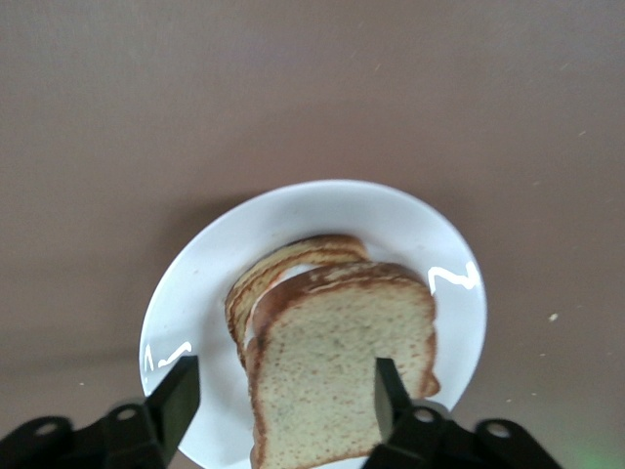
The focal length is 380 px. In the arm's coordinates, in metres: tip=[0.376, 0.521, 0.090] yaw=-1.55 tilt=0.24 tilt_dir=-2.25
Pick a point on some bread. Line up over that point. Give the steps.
Bread: at (324, 322)
Spot straight below the gripper: (283, 344)
Gap right in the image ≈ 0.020 m
Gap up in the image ≈ 0.010 m
Image right, in the arm's axes = (cos(yaw), sin(yaw)) = (cos(-1.55), sin(-1.55)) = (0.021, -1.000)
Image up, in the arm's axes = (-sin(yaw), cos(yaw)) = (1.000, 0.021)
Move = gap right · image right + gap up · image up = 0.020 · (0.021, -1.000) + 0.010 · (1.000, 0.021) = (0.010, -0.020) m
Goal = tip + move = (0.376, 0.521) + (0.010, -0.020) = (0.386, 0.501) m
Length of the move = √(0.010² + (-0.020)²) = 0.022 m
Lined up before the move (within 0.02 m)? 0.022 ≥ 0.02, so no
